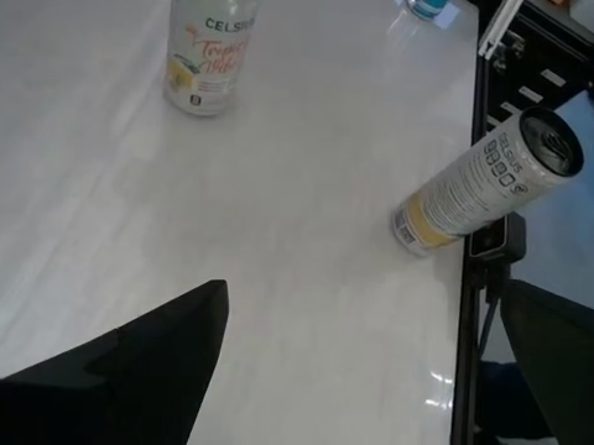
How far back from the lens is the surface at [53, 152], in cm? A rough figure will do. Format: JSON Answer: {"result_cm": 30}
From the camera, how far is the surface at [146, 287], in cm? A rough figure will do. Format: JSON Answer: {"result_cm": 28}
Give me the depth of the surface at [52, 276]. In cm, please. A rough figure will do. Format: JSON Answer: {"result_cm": 27}
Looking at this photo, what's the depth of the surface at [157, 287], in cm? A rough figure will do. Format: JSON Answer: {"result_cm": 28}
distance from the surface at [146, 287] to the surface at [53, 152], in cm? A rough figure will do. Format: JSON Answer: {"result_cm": 12}
